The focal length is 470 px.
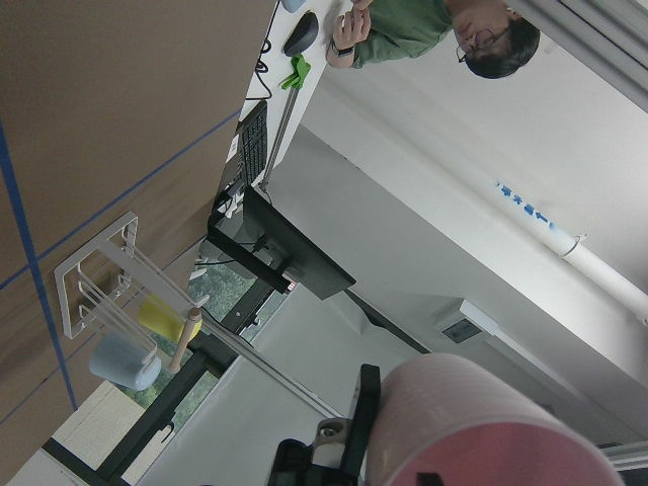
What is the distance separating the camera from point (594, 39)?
17.53 inches

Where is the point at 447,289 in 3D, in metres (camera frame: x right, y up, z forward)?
(0.691, -0.244, 2.655)

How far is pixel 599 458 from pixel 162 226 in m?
0.76

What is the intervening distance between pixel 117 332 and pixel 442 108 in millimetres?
2451

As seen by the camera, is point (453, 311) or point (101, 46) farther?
point (453, 311)

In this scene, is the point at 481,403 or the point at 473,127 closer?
the point at 481,403

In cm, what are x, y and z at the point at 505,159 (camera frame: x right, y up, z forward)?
(104.7, 49.9, 272.0)

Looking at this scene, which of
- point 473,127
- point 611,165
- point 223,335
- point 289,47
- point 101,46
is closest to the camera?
point 101,46

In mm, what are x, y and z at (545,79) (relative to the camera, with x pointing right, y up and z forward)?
(1097, 827, 2335)

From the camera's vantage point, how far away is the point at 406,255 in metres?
2.64

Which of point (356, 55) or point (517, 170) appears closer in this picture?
point (356, 55)

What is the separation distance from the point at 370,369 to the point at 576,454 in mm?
112

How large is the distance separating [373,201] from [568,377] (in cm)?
147.3

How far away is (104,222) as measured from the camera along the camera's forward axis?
2.040ft

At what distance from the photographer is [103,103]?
17.81 inches

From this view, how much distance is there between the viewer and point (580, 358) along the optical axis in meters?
2.48

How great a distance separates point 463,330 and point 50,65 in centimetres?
263.4

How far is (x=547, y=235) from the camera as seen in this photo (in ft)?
8.12

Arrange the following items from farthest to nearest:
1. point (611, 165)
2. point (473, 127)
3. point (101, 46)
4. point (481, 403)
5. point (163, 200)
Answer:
point (473, 127) → point (611, 165) → point (163, 200) → point (101, 46) → point (481, 403)

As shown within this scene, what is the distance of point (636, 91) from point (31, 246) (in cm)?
64.3

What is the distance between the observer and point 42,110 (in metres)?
0.39

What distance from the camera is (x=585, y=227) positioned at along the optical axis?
2737mm

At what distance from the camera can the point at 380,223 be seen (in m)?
2.58
